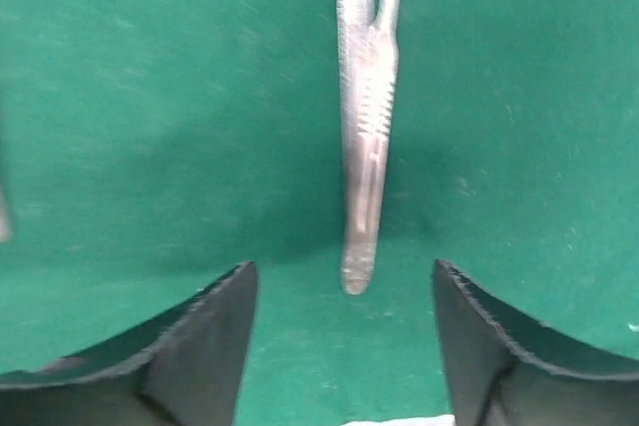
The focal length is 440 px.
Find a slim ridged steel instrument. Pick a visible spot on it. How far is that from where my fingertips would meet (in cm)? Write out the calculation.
Where the fingertips would meet: at (345, 269), depth ≈ 14.8 cm
Slim ridged steel instrument: at (376, 61), depth ≈ 14.8 cm
Forward = object depth − fingertip depth = 14.8 − 14.8 = 0.0 cm
Right of the fingertips ≈ 1.0 cm
Down from the fingertips ≈ -7.0 cm
Straight-line distance = √(forward² + right² + down²) = √(0.0² + 1.0² + (-7.0)²) = 7.1 cm
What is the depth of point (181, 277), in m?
0.17
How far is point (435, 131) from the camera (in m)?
0.16
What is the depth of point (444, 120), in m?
0.16
